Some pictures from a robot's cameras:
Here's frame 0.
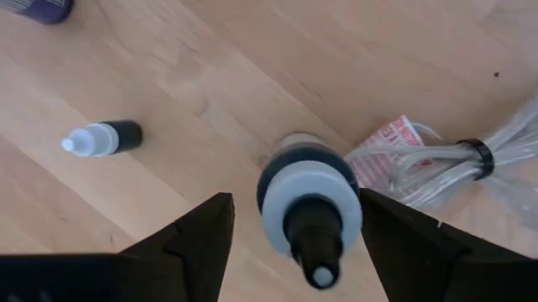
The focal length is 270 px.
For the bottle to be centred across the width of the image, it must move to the right.
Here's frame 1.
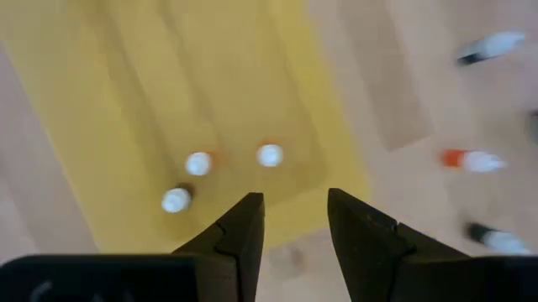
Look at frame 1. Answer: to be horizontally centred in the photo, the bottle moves left.
